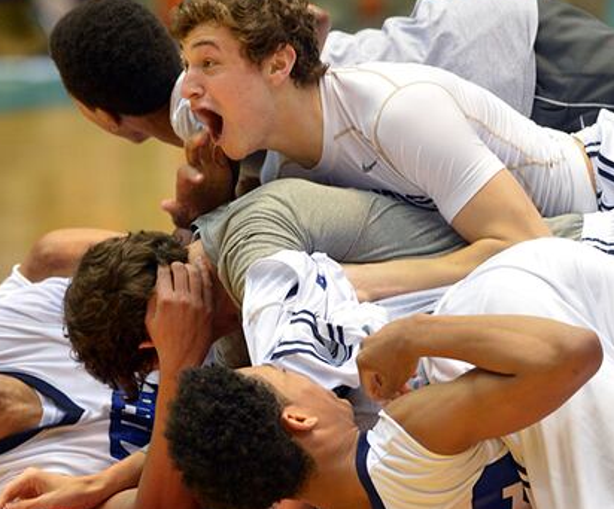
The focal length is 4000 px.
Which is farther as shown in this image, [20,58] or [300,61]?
[20,58]

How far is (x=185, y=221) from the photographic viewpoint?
10.0 m

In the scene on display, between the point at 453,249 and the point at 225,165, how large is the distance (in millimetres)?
1029

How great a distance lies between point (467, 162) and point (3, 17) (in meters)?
27.1

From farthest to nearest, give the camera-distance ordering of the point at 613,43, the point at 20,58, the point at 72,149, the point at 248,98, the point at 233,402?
the point at 20,58, the point at 72,149, the point at 613,43, the point at 248,98, the point at 233,402

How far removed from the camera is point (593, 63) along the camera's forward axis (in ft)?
35.5

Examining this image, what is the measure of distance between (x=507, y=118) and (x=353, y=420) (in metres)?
1.66

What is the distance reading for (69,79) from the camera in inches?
417

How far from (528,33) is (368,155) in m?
1.83

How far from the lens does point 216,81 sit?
9.01 m

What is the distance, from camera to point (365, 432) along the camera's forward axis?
7.78m

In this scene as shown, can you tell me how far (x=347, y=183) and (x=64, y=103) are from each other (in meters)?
21.4

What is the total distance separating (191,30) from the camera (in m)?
9.11

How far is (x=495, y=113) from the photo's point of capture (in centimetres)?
934

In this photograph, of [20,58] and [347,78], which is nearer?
[347,78]

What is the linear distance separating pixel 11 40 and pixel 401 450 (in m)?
29.1

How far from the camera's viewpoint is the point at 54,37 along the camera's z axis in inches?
423

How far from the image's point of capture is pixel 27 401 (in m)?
9.69

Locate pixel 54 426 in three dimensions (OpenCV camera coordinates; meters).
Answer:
(-0.61, 0.42, 9.66)

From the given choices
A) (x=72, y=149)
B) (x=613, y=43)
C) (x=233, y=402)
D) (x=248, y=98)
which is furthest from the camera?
(x=72, y=149)

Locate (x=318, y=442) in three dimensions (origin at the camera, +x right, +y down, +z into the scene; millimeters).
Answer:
(21, 354, 7499)

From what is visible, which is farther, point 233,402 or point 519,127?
point 519,127

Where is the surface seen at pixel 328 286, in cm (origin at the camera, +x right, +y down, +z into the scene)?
(5, 7, 855)
